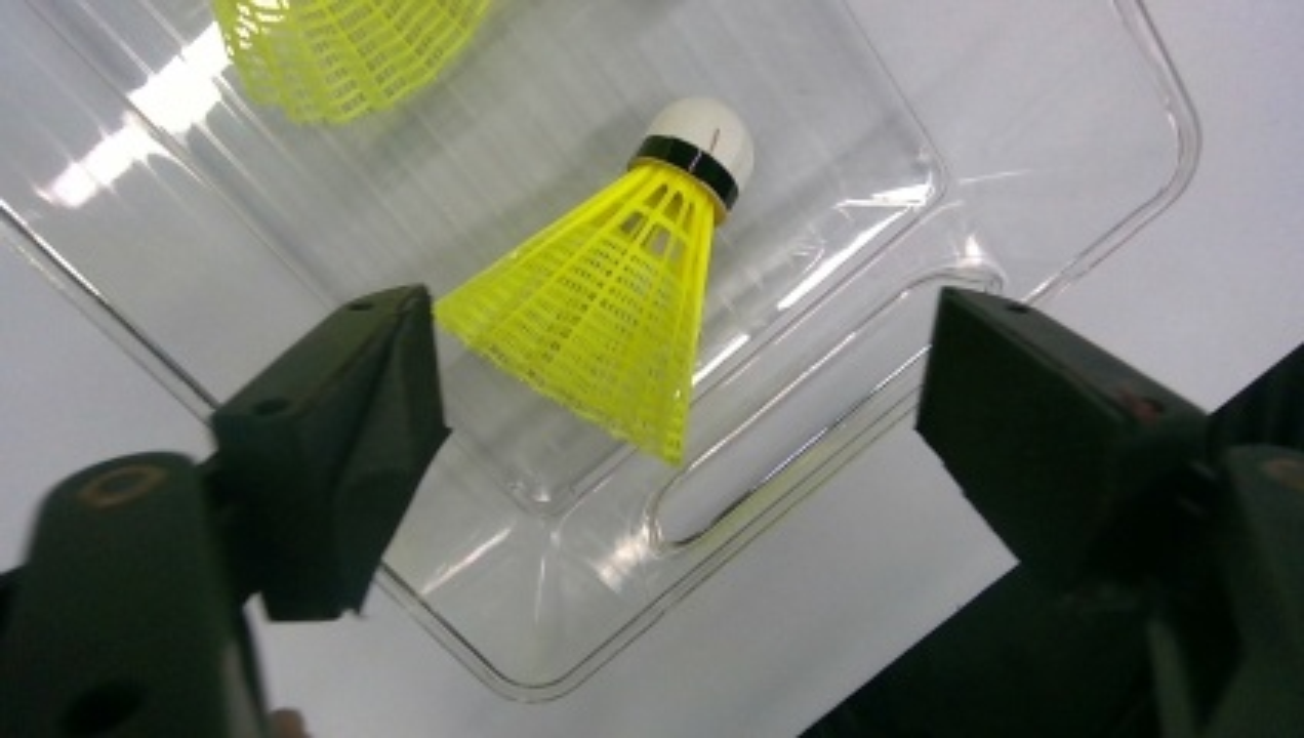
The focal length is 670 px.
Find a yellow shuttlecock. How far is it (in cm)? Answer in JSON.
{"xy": [576, 315], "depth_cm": 14.4}
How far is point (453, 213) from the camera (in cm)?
17.1
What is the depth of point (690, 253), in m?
0.147
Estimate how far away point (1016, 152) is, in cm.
19.0
